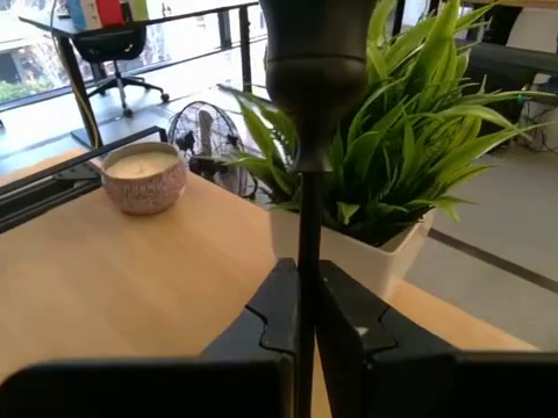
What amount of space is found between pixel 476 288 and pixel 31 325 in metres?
1.66

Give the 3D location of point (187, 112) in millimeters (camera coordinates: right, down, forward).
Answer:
(-385, -410, 1586)

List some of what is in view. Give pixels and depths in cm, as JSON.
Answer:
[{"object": "cup", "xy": [144, 184], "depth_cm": 26.5}]

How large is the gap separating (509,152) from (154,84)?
2968mm

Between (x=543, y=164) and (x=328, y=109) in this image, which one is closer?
(x=328, y=109)

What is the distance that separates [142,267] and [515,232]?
6.599 feet

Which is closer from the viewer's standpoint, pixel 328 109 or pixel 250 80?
pixel 328 109

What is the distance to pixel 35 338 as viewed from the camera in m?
0.20

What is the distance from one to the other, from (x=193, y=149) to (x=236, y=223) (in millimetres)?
1470

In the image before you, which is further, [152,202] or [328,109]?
[152,202]

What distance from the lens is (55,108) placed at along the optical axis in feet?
10.37

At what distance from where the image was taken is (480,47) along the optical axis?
229.4 cm

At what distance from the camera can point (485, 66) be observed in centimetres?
223.6

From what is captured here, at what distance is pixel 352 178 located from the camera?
5.52 inches

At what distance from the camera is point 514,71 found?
214.0cm

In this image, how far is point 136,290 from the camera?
0.23m

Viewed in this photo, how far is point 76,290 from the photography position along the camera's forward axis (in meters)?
0.23

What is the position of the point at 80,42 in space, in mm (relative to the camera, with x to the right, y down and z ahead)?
(-1325, -1114, 2482)
